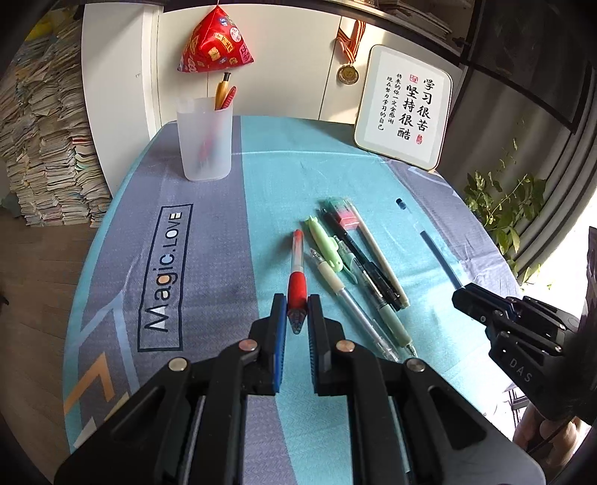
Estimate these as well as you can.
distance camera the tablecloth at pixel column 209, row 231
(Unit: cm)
21.7
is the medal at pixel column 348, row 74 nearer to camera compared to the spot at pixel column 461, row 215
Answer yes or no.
No.
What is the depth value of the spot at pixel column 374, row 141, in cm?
39.2
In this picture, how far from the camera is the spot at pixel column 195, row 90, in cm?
51.2
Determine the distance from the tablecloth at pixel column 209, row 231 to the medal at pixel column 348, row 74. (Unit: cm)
64.0
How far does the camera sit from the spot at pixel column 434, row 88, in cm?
33.1
